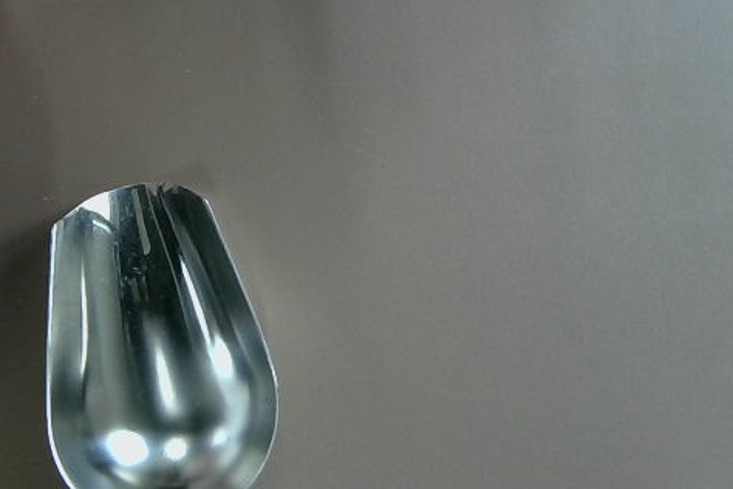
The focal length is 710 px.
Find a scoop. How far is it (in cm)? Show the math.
Pixel: (160, 375)
Edges: (45, 379), (276, 379)
Size in the image = 276 - 45 = 231 px
True size ≈ 9.8 cm
Depth = focal length × true size / size in the image = 710 × 9.8 / 231 = 30.1 cm
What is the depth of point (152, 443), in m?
0.32
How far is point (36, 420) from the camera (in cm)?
33.6
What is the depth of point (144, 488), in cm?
30.7
